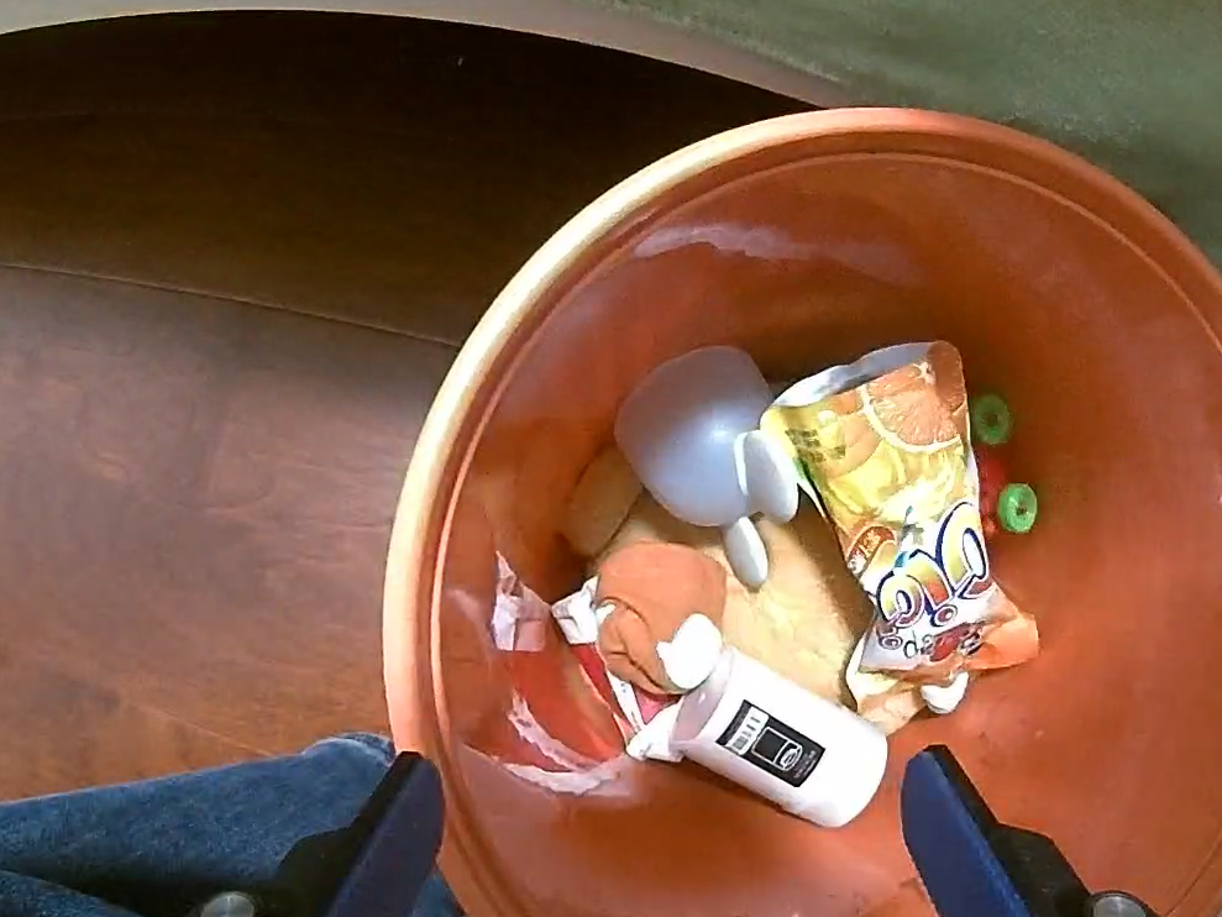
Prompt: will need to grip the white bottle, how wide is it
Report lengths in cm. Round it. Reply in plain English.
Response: The white bottle measures 4 cm across.

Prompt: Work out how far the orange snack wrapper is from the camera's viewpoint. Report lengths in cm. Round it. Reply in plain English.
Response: Relative to the camera, the orange snack wrapper sits at a depth of 23 cm.

